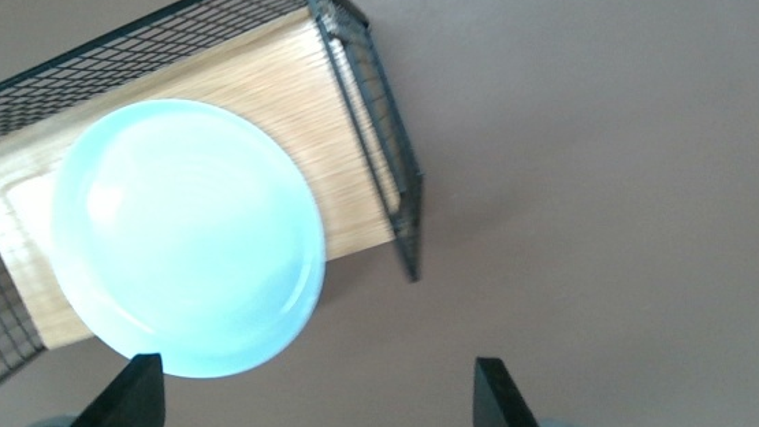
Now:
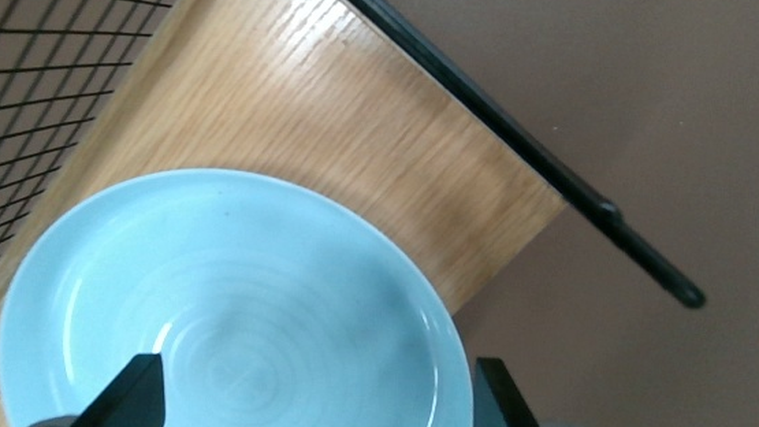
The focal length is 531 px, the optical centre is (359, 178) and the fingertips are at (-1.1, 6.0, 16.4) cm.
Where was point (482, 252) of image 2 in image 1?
[358, 235]
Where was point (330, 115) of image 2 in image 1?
[316, 124]
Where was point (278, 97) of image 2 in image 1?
[295, 100]
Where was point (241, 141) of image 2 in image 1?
[263, 111]
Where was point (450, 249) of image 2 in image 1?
[343, 225]
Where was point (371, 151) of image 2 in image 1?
[328, 153]
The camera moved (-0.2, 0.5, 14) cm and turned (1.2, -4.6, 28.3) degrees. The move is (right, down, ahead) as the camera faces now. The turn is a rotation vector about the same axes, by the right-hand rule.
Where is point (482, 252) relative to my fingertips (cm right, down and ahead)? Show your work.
In image 1: (358, 235)
Lens distortion: small
Corrected for the turn = (358, 235) rotated by (-1.2, 4.6, -28.3) degrees = (429, 229)
Shift in x = 429 − 482 = -53 px
Pixels from centre = 429 − 359 = 70 px
Depth = (focal length × move right − pixels from centre × move ahead) / shift = (531 × (-0.2) − 70 × 14) / (-53) = (-106.2 − 980) / (-53) = -1086.2 / (-53) = 20.5 cm
Right of the camera = (x − centre x) × depth / focal length = (482 − 359) × 20.5 / 531 = 4.7 cm
Down from the camera = (y − centre y) × depth / focal length = (252 − 178) × 20.5 / 531 = 2.9 cm
From the fingertips = (right, down, depth) − fingertips = (4.7, 2.9, 20.5) − (-1.1, 6.0, 16.4) = (5.8, -3.1, 4.1) cm
Would the fingertips close on that exact spot? no
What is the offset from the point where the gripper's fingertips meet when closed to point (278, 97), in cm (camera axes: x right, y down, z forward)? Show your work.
In image 1: (295, 100)
Lens distortion: small
Corrected for the turn = (295, 100) rotated by (-1.2, 4.6, -28.3) degrees = (310, 140)
Shift in y = 140 − 97 = 43 px
Pixels from centre = 140 − 178 = -38 px
Depth = (focal length × move down − pixels from centre × move ahead) / shift = (531 × 0.5 − (-38) × 14) / 43 = (265.5 − (-532)) / 43 = 797.5 / 43 = 18.5 cm
Right of the camera = (x − centre x) × depth / focal length = (278 − 359) × 18.5 / 531 = -2.8 cm
Down from the camera = (y − centre y) × depth / focal length = (97 − 178) × 18.5 / 531 = -2.8 cm
From the fingertips = (right, down, depth) − fingertips = (-2.8, -2.8, 18.5) − (-1.1, 6.0, 16.4) = (-1.7, -8.8, 2.1) cm
Would the fingertips close on that exact spot? no
